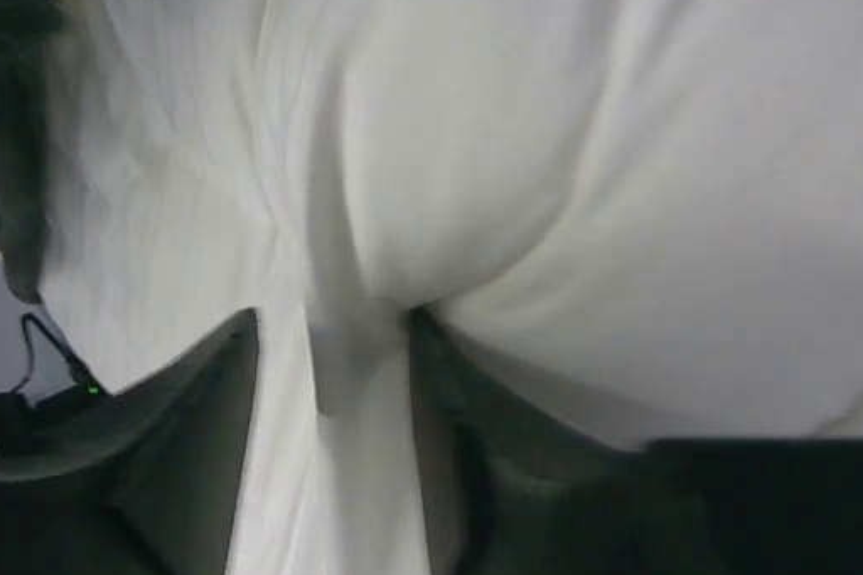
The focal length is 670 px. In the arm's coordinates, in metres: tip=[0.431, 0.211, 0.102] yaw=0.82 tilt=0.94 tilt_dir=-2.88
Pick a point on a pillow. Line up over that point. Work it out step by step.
Pillow: pixel (477, 95)
Spot straight below the gripper: (376, 305)
Error right in the picture ≈ 0.020 m
Error up in the picture ≈ 0.052 m
Picture right, in the arm's axes = (cos(yaw), sin(yaw)) = (cos(0.82), sin(0.82)) = (0.682, 0.731)
Picture up, in the arm's axes = (-sin(yaw), cos(yaw)) = (-0.731, 0.682)
Move = error right * picture right + error up * picture up = 0.020 * (0.682, 0.731) + 0.052 * (-0.731, 0.682) = (-0.024, 0.050) m
Goal = tip + move = (0.431, 0.211) + (-0.024, 0.050) = (0.407, 0.261) m
Distance to move = sqrt((-0.024)^2 + 0.050^2) = 0.055 m
Lined up before moving (within 0.02 m)? 0.055 >= 0.02, so no
